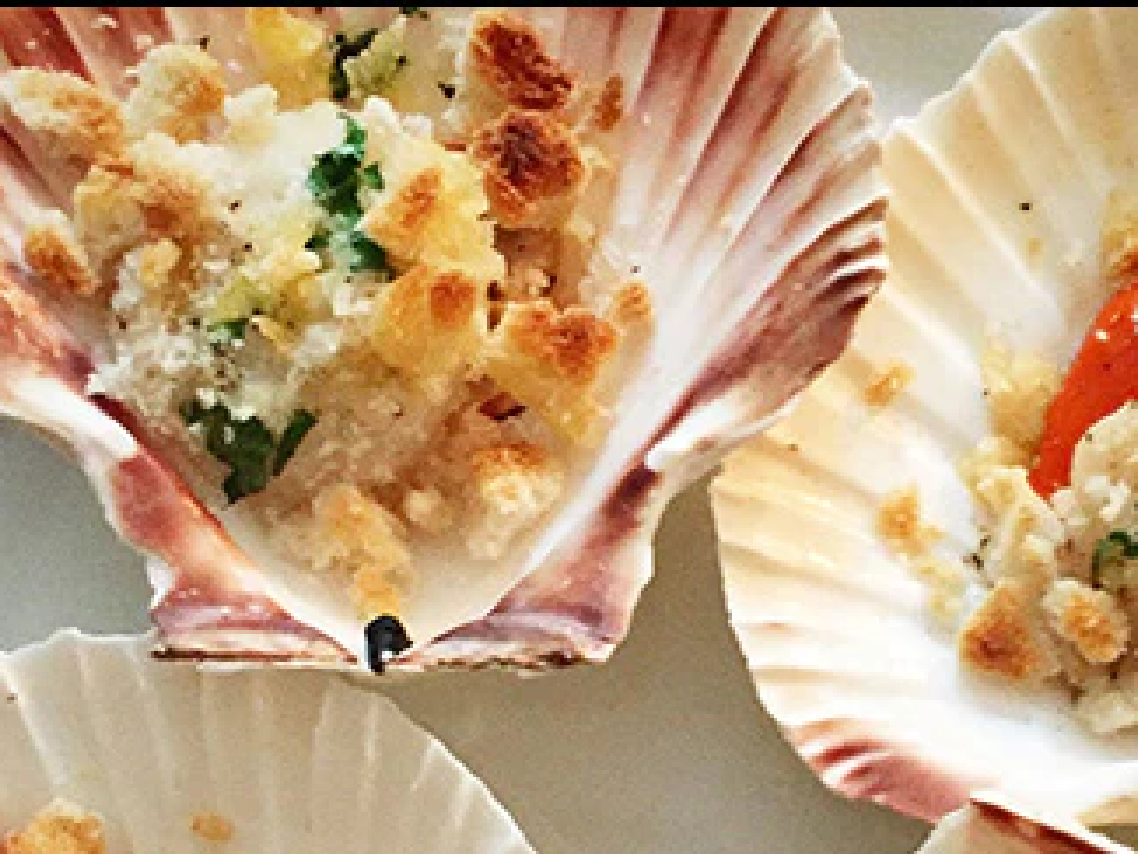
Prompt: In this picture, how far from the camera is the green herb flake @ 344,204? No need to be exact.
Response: 368 millimetres

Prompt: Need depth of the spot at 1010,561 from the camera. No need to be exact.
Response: 367 millimetres

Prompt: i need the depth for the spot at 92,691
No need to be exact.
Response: 357 millimetres

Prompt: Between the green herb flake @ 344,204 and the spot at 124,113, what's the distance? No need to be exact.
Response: 29 millimetres

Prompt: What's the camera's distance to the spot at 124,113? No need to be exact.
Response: 377 millimetres

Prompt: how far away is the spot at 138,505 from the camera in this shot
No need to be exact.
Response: 351 millimetres

